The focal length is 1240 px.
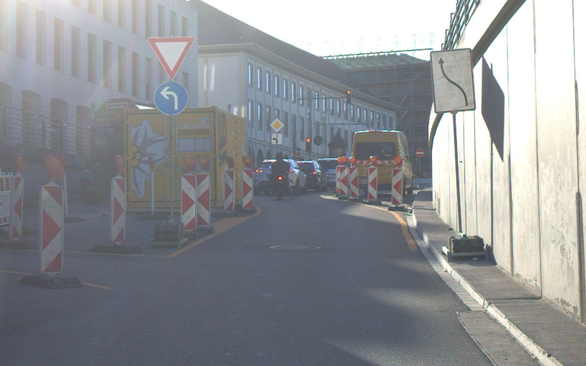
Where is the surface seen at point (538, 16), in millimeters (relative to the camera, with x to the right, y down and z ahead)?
(2552, -1716, 12829)

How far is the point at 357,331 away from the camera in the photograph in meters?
10.9

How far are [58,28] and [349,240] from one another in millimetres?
40006

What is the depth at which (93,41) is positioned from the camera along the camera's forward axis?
212ft

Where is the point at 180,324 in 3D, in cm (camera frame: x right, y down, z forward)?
(-102, 127, 1113)

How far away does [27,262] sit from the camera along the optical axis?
17.7m

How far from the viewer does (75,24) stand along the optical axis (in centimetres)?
6221

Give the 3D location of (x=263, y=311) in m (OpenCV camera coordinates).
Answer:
(-0.29, 1.26, 12.26)

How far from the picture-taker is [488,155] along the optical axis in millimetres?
18076

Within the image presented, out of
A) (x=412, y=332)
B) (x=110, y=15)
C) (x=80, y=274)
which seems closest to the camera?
(x=412, y=332)

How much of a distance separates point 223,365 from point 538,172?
5.38 m

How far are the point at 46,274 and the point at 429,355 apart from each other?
742 centimetres

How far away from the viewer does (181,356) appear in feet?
31.2

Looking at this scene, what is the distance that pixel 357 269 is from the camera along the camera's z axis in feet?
55.9

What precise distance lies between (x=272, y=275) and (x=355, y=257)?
3110 mm

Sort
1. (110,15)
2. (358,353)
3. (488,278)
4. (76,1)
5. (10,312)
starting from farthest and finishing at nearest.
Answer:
1. (110,15)
2. (76,1)
3. (488,278)
4. (10,312)
5. (358,353)

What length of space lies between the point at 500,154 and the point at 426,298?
442 cm

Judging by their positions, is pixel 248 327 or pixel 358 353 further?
pixel 248 327

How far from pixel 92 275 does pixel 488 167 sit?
242 inches

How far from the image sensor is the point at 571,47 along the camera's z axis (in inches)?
441

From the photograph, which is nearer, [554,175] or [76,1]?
[554,175]

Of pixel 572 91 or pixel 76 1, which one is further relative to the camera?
pixel 76 1

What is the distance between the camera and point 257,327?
435 inches
